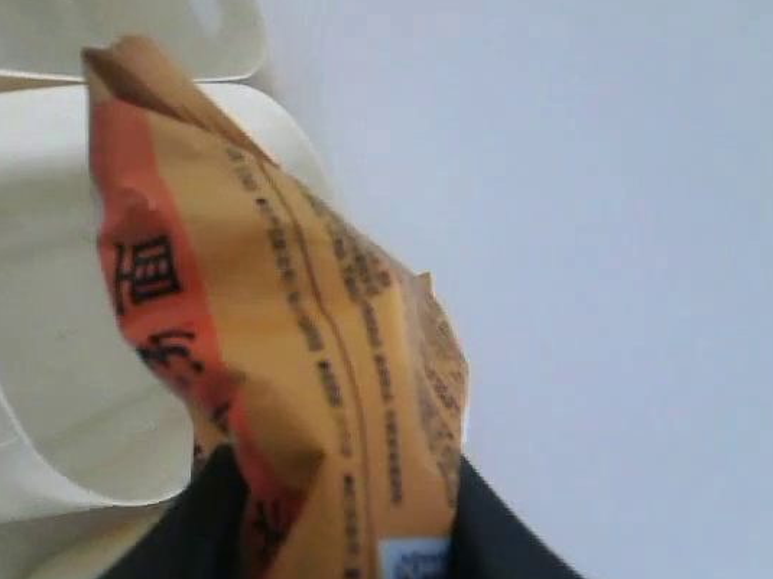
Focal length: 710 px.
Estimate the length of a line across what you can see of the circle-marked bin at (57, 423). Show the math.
True size: about 16.9 cm
Opposite edges: (0, 94), (53, 513)
Apparent size = sqrt((53 - 0)^2 + (513 - 94)^2) = 422 px
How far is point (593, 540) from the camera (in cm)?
41.5
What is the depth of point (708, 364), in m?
0.356
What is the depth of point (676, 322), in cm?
36.0
